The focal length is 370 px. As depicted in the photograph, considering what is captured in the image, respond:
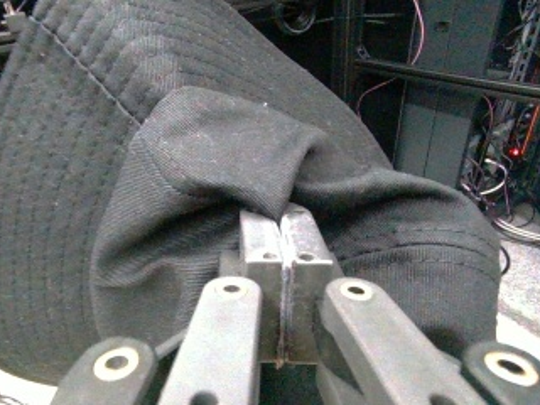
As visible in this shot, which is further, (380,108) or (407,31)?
(380,108)

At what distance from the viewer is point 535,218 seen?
5.621ft

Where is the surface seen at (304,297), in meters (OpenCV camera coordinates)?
(0.007, 0.020, 0.080)

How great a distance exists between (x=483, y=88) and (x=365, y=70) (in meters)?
0.40

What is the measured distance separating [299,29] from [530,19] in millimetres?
873

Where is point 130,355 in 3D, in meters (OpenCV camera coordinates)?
(-0.022, 0.024, 0.055)

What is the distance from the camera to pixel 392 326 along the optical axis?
0.204 feet

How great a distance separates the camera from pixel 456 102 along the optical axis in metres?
1.23

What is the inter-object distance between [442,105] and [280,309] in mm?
1362

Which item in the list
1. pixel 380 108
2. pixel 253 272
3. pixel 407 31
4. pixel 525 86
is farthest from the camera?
pixel 380 108

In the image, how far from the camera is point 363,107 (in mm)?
1472

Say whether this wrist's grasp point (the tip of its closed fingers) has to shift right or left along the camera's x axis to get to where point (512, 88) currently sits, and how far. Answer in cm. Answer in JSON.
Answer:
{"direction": "right", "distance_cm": 61.4}

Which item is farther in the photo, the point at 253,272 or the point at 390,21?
the point at 390,21

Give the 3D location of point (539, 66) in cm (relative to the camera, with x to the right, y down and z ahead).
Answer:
(102.5, -52.1, 149.8)

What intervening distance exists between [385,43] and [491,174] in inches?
29.34

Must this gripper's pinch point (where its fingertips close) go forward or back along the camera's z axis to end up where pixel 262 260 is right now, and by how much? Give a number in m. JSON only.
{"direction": "back", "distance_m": 0.035}

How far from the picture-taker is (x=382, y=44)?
4.303ft

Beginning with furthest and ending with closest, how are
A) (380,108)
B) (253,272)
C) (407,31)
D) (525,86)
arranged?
1. (380,108)
2. (407,31)
3. (525,86)
4. (253,272)

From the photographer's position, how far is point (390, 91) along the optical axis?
53.79 inches

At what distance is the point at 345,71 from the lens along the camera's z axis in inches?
53.04

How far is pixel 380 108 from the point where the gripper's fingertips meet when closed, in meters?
1.43

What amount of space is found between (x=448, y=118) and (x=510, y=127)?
49.1cm

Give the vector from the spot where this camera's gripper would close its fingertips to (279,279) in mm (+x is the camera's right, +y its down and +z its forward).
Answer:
(4, 10, -34)

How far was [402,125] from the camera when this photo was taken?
140.5 centimetres

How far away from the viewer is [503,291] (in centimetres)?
140.6

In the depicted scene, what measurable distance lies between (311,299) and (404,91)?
140.7 centimetres

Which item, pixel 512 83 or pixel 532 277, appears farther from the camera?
pixel 532 277
